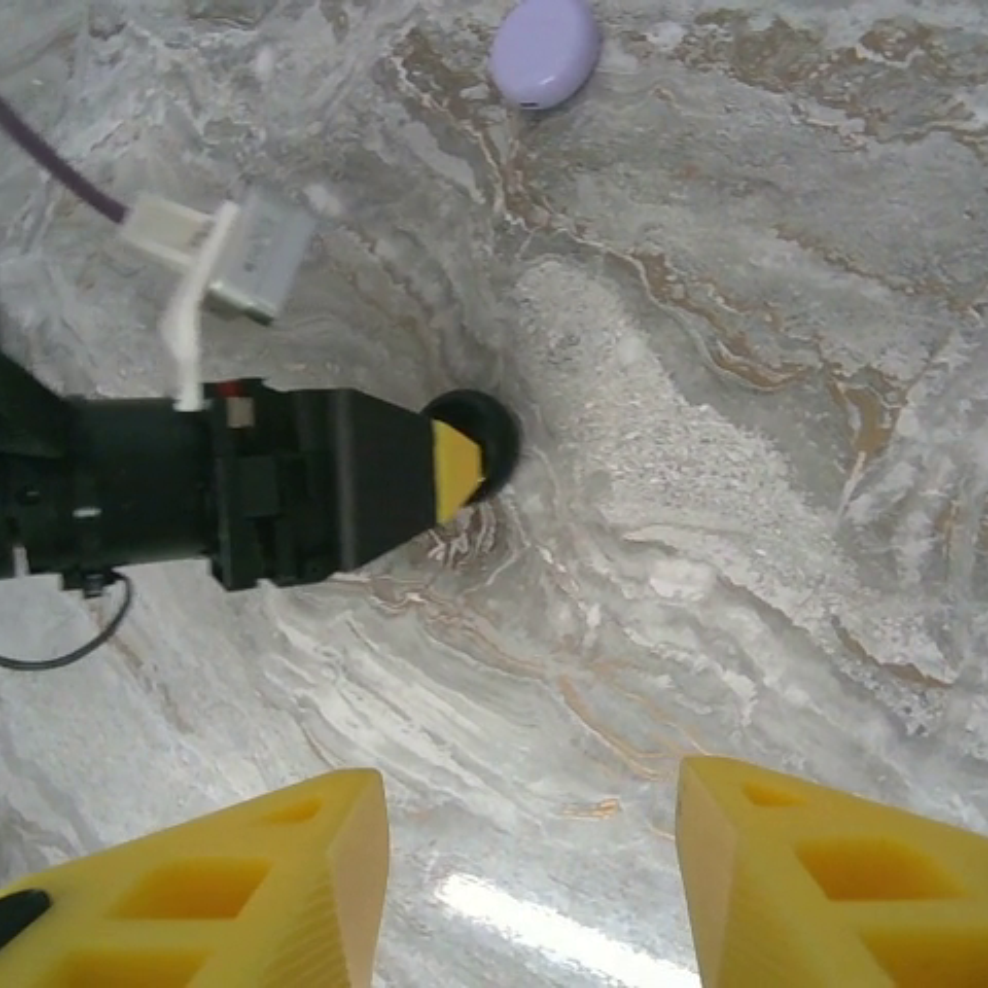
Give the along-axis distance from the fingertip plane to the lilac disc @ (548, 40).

About 32 centimeters along the axis.

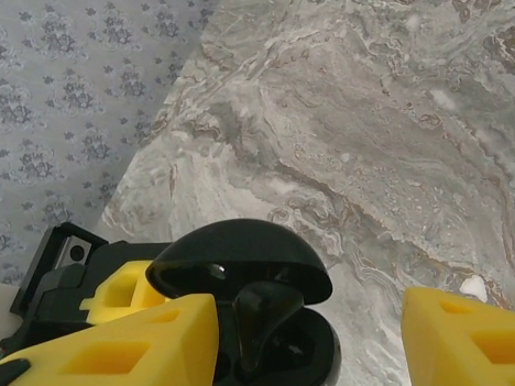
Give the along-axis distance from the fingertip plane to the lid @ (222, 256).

About 1 centimeter along the axis.

